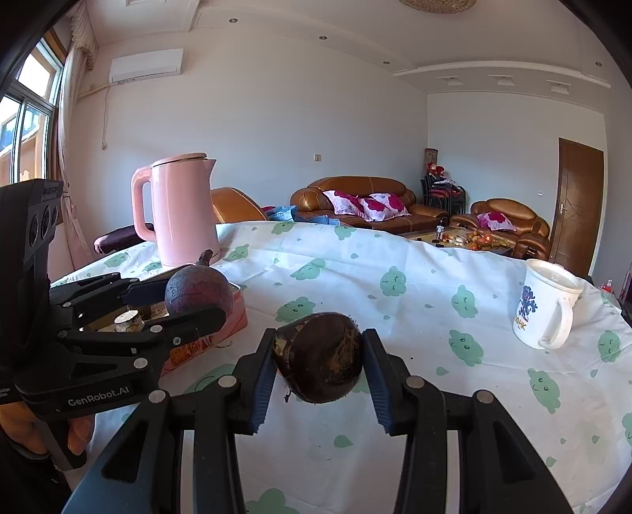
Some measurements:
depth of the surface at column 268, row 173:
8.4 feet.
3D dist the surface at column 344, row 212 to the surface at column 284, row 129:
4.1 feet.
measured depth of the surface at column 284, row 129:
8.1 feet.
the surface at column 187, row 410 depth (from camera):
0.2 feet.
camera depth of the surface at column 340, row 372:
0.3 feet.
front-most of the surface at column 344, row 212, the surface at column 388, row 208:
The surface at column 344, row 212.
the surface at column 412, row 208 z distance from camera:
10.6 feet.
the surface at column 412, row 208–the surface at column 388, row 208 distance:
2.3 feet.
